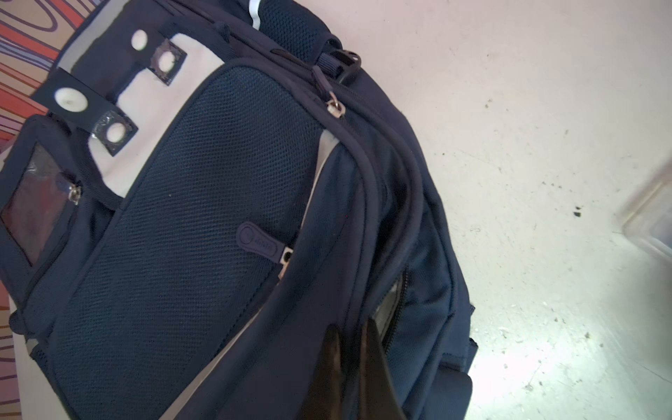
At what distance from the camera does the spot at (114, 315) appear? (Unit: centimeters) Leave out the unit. 14.8
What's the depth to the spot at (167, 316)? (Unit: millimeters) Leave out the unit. 139
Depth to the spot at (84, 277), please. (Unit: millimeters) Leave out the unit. 154
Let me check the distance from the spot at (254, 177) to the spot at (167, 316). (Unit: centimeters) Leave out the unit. 9.4
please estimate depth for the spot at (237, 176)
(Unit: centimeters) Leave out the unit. 13.4
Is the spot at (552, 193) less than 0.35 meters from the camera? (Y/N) Y
